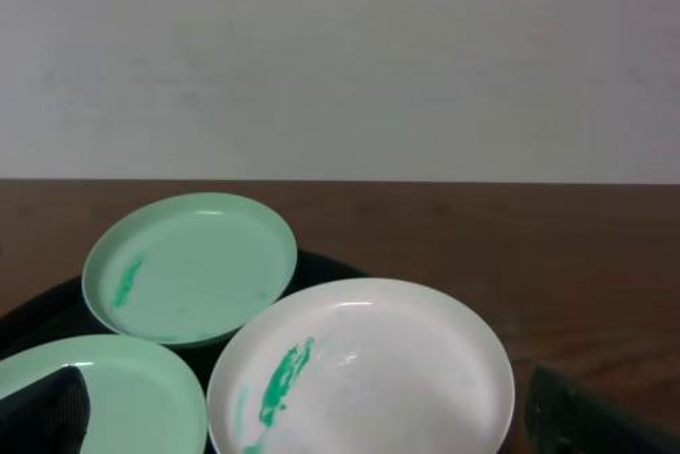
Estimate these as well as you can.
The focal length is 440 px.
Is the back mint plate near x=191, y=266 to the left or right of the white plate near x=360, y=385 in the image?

left

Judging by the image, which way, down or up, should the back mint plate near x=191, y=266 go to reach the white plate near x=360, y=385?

down

